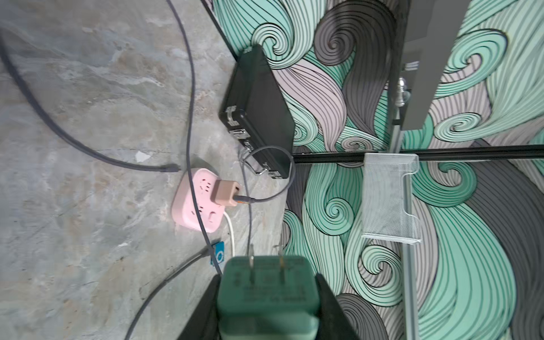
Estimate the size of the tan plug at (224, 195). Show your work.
Actual span ≈ 4.3 cm
Edges: (223, 205), (228, 180)
Apparent span = √((228 − 223)² + (205 − 180)²) = 25 px
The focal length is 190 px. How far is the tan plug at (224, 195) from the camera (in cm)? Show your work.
Depth = focal length × actual span ÷ apparent span = 190 × 4.3 ÷ 25 = 32.7 cm
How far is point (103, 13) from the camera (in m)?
0.23
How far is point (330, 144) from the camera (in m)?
0.77
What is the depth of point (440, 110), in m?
0.53
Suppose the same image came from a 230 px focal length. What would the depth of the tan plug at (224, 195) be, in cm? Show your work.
Depth = focal length × actual span ÷ apparent span = 230 × 4.3 ÷ 25 = 39.6 cm
